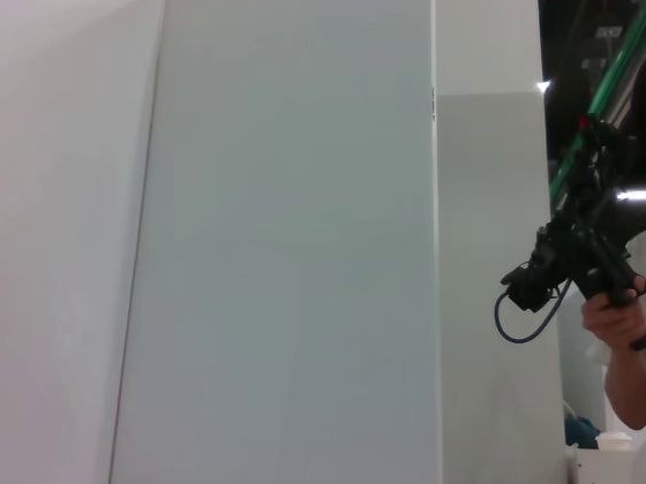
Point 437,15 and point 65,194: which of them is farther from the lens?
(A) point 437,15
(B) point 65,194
A
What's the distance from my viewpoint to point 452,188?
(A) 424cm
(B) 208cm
B
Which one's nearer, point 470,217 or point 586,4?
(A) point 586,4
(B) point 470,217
B
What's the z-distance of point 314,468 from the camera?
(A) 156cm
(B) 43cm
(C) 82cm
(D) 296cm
C
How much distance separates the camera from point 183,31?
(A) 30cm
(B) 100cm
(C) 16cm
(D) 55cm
B
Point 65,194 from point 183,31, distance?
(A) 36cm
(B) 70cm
A
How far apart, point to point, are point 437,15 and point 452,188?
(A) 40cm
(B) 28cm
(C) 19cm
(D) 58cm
D
